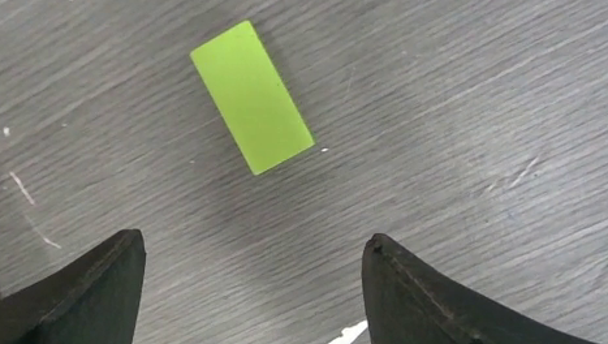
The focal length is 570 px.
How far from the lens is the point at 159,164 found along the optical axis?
0.227 m

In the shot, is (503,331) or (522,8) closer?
(503,331)

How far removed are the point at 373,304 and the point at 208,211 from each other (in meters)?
0.109

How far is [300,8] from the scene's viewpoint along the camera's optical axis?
0.217 m

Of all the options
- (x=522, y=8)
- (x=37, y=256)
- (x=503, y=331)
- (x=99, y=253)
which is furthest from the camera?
(x=37, y=256)

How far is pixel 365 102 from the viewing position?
22.0cm

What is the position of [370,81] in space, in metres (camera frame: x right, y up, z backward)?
(0.025, 0.035, -0.219)

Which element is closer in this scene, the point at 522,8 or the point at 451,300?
the point at 451,300

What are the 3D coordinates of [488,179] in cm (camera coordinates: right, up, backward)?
(7.0, -0.3, -22.2)

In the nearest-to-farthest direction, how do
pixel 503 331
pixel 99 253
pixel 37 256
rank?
pixel 503 331
pixel 99 253
pixel 37 256

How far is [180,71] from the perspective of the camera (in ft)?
0.729

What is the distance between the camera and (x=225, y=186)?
0.745 feet

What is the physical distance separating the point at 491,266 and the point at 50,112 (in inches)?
7.44

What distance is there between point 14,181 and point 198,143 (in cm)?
8.2

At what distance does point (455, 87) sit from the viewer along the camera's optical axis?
0.218 meters

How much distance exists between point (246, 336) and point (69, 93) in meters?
0.125

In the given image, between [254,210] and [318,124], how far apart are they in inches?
1.69

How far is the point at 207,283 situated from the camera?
0.233 m

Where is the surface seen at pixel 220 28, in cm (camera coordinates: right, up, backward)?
(-3.3, 5.6, -21.9)

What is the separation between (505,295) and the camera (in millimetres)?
227

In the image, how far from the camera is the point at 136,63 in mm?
223

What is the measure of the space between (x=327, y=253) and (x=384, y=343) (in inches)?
4.08

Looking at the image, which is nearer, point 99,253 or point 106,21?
point 99,253
